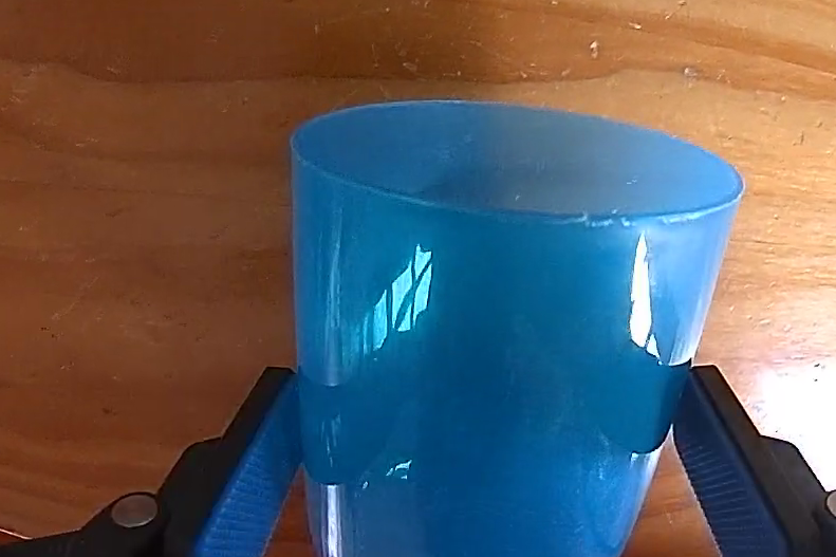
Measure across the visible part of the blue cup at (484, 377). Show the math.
Real span ≈ 6.2 cm
Endpoints: (299, 381), (685, 374)
Span in the image = √((685 - 299)² + (381 - 374)²) = 386 px
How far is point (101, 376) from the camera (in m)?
0.134
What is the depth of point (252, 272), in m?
0.135
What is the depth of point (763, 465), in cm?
8.2
